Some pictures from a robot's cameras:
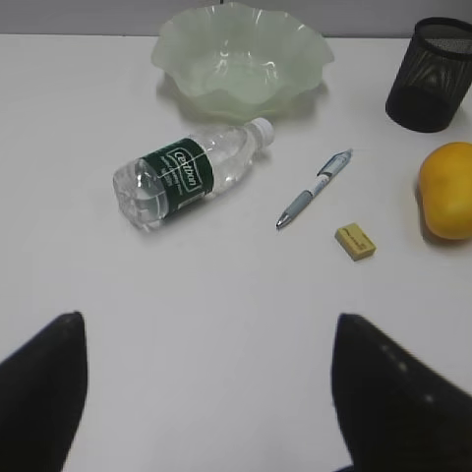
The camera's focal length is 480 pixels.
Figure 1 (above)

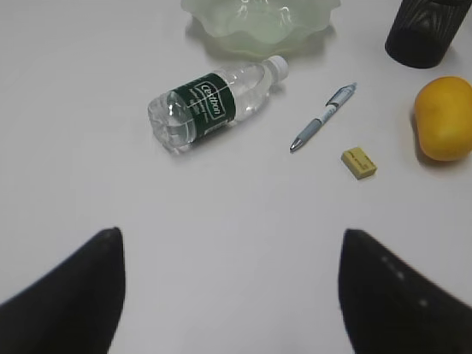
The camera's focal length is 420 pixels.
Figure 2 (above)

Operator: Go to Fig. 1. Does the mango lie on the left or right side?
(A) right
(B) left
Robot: (A) right
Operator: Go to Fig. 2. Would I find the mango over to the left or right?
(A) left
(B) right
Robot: (B) right
